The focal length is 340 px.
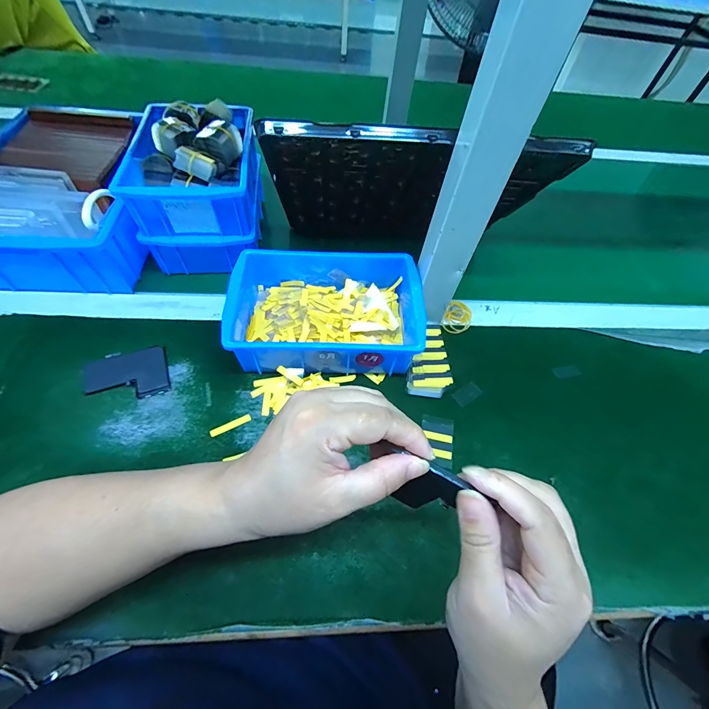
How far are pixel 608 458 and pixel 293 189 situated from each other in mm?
458

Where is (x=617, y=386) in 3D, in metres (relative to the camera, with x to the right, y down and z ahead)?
(0.310, 0.038, 0.402)

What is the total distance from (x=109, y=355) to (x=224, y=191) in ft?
0.705

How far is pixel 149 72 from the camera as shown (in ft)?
2.562

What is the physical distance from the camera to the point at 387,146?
0.305 metres

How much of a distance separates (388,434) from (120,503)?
0.526 feet

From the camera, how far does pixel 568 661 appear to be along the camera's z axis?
90.4cm

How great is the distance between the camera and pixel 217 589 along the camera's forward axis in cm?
27.0

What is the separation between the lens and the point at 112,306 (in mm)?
411

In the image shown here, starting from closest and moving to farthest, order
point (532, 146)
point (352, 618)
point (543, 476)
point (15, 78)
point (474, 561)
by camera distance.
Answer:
point (474, 561) → point (352, 618) → point (532, 146) → point (543, 476) → point (15, 78)

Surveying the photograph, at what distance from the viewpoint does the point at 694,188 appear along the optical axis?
109.5 cm

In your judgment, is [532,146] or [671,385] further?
[671,385]

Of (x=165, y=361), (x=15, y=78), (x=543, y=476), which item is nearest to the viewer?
(x=543, y=476)

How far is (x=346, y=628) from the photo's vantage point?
26.0 centimetres

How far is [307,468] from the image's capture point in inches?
6.52

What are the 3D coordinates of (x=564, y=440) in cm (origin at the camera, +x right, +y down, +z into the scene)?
(22.1, 9.0, 35.9)

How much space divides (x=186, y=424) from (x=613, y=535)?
414 mm

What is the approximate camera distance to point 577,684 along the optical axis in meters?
0.876

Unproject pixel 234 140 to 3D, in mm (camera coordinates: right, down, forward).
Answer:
(-142, -253, 403)

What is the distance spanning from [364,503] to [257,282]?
320mm

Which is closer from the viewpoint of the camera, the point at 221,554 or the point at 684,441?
the point at 221,554

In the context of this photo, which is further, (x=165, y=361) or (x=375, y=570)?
(x=165, y=361)

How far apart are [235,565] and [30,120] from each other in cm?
63.7
